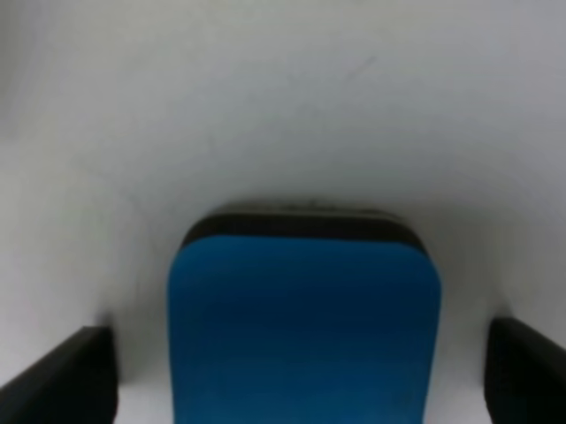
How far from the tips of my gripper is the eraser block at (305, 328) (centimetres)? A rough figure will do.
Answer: The distance from the fingertips to the eraser block at (305, 328) is 2 centimetres.
